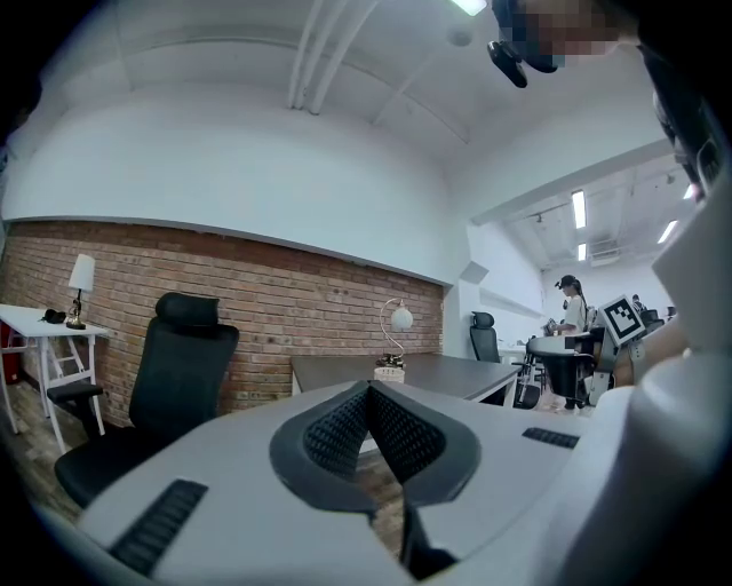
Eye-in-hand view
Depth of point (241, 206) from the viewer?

Approx. 83.2 centimetres.

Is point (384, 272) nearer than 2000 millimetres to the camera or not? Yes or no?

Yes.

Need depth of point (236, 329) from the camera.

Approx. 75.9 centimetres.

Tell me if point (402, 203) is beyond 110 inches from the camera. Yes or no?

No.

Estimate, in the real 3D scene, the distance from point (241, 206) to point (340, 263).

Approx. 74.5 centimetres.

